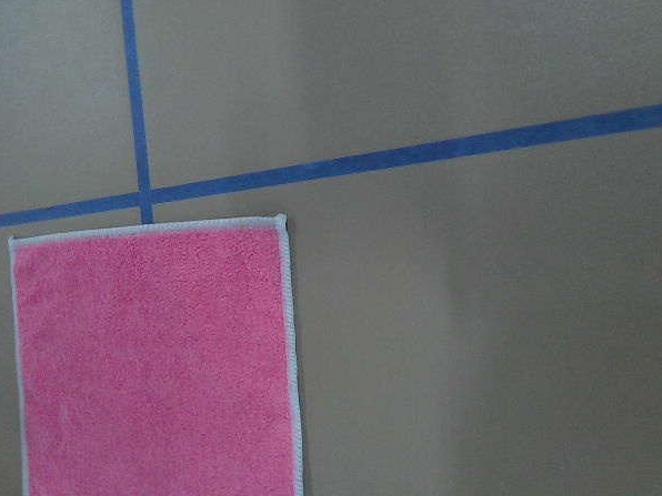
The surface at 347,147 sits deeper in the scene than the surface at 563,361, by 3.9 centimeters.
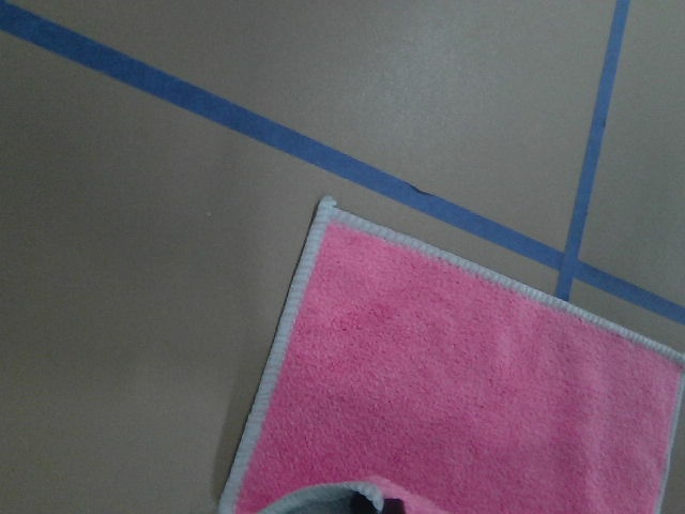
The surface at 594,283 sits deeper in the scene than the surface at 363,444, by 5.6 centimeters.
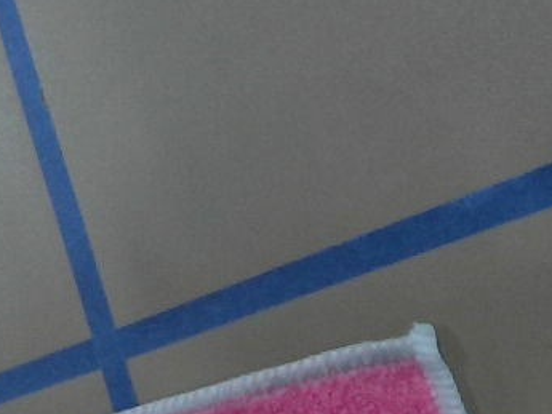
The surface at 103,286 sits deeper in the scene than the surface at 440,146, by 5.5 centimeters.
